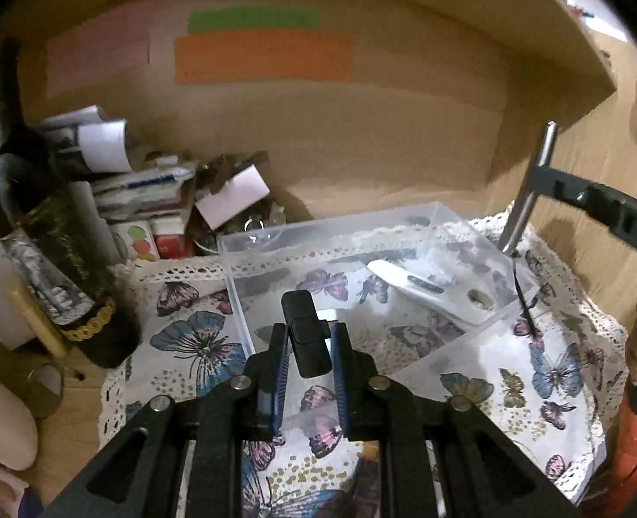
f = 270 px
### Which one is closer up, the spot at (303, 145) or the spot at (128, 373)?
The spot at (128, 373), I think.

### What's nearer the camera in this picture, the spot at (305, 389) or the spot at (270, 373)?
The spot at (270, 373) sits closer.

### is the spot at (467, 291) closer than 10 centimeters to the camera
Write 1 for yes and 0 for no.
0

### What's the camera's distance to the spot at (396, 219)?
29.9 centimeters.

### So how far away from us is the spot at (376, 142) in this picture?
It's 34.1 centimeters away.

### how far apart the spot at (376, 142) and the spot at (128, 373)
Straight line: 39.5 centimeters.

